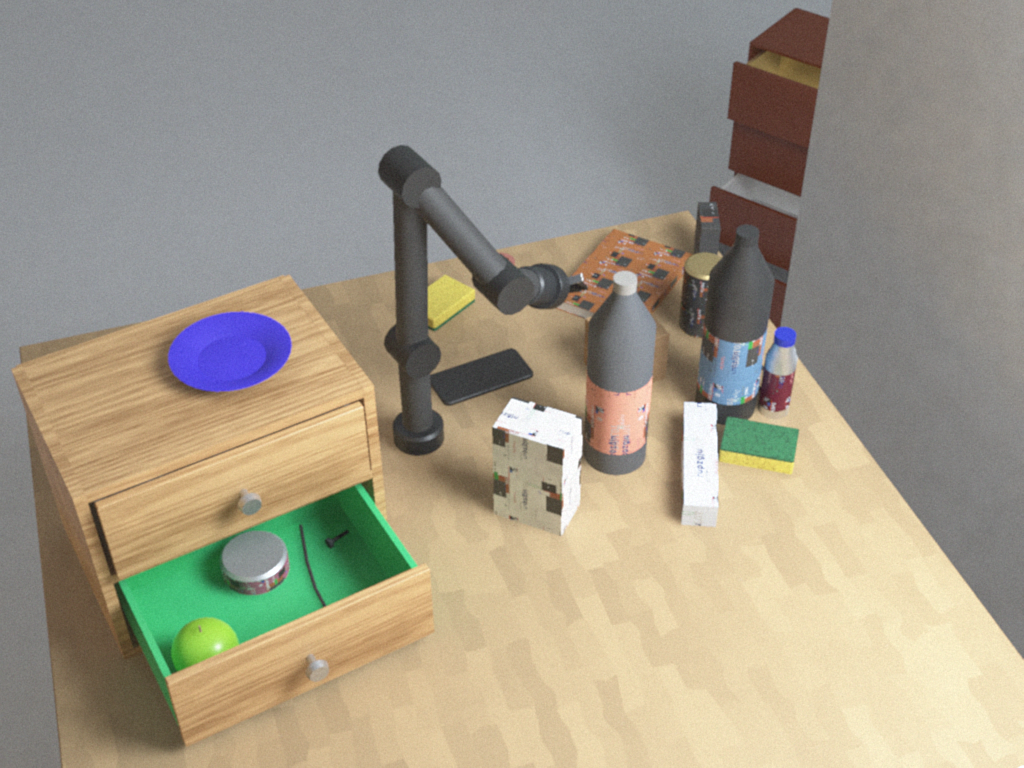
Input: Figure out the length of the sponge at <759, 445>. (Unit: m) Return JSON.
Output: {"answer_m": 0.10}
